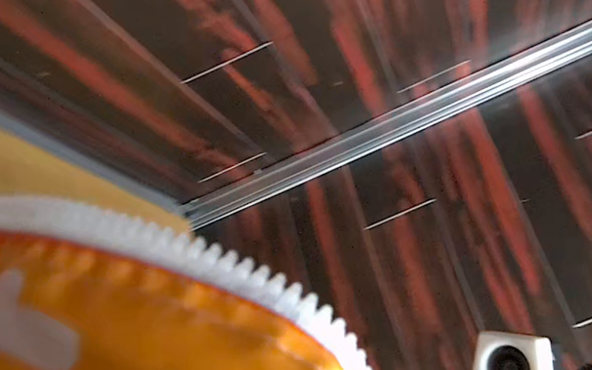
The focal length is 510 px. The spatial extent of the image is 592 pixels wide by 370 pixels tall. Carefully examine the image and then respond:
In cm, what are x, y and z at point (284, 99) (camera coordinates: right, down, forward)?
(-1.0, -10.6, 69.4)

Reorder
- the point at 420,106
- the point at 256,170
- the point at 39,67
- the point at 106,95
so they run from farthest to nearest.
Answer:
the point at 256,170, the point at 420,106, the point at 106,95, the point at 39,67

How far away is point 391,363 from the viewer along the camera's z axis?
0.713 m

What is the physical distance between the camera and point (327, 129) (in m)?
0.802

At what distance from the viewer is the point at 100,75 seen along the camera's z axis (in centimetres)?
57.1

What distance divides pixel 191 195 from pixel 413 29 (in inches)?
17.42

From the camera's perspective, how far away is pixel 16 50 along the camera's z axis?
1.690 ft

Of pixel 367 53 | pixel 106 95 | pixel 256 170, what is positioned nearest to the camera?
pixel 106 95

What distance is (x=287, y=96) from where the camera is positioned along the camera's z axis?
2.266 feet

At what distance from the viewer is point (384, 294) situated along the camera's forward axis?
0.746m

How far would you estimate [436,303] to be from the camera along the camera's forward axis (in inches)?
28.11

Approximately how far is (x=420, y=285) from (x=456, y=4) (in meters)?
0.362

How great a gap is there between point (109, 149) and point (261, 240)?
271mm

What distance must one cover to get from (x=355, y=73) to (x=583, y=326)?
432 millimetres

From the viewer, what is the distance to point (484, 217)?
0.726 meters

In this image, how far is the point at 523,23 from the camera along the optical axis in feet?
2.263

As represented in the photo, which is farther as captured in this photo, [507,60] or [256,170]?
[256,170]

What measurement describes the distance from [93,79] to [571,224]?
2.042 feet

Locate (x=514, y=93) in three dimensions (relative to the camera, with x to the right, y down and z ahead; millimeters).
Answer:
(343, -133, 771)

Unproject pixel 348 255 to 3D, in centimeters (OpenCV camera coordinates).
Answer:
(8.5, 10.2, 78.6)

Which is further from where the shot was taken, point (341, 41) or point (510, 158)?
point (510, 158)

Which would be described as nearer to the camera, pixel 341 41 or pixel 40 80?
pixel 40 80

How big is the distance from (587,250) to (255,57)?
49.5 cm
